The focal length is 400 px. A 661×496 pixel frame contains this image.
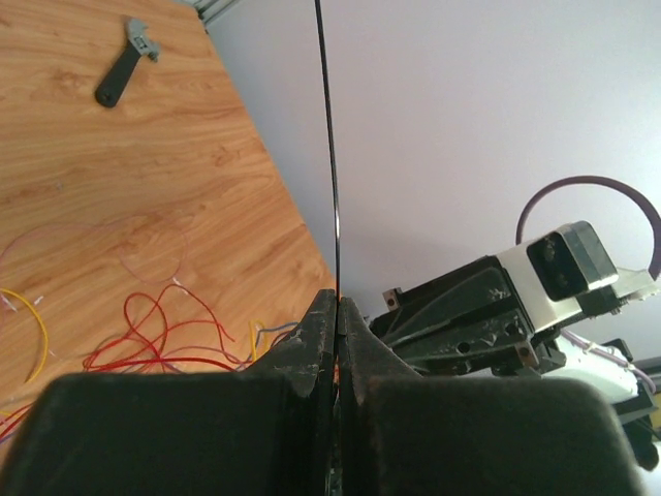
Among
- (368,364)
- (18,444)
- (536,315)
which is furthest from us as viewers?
(536,315)

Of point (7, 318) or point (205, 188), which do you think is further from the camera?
point (205, 188)

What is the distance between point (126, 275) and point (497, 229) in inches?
26.01

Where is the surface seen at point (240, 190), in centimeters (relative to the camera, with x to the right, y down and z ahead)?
(-16.0, -10.1, 66.6)

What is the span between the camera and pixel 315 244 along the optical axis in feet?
2.753

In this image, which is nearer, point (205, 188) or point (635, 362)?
point (205, 188)

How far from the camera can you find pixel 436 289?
0.907ft

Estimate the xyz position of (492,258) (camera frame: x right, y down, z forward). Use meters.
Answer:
(0.106, 0.005, 0.274)

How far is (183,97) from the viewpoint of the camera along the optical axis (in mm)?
617

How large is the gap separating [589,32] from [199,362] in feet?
2.530

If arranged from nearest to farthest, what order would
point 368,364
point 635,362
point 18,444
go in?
point 18,444 → point 368,364 → point 635,362

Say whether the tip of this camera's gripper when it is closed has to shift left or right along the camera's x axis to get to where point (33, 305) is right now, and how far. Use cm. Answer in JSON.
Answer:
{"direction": "left", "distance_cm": 25.4}

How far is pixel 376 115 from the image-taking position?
78.2 centimetres

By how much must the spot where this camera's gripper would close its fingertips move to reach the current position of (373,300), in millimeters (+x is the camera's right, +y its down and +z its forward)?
(84, 92, 774)

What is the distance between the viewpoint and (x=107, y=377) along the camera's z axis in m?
0.035

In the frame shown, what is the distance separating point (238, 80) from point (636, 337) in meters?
0.963

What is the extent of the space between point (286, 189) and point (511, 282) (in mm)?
597

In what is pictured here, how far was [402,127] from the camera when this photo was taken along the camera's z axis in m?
0.778

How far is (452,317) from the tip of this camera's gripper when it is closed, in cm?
14.4

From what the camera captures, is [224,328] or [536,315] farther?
[224,328]

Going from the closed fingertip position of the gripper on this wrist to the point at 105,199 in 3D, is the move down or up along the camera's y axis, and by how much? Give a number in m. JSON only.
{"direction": "up", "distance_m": 0.074}

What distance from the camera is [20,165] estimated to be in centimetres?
36.6

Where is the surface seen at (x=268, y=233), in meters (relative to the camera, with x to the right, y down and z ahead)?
(-0.118, -0.032, 0.695)

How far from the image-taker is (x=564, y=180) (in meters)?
0.730

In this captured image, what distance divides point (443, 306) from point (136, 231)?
1.166 feet

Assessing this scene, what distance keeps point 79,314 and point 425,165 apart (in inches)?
24.87

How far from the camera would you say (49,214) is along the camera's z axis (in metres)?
0.373
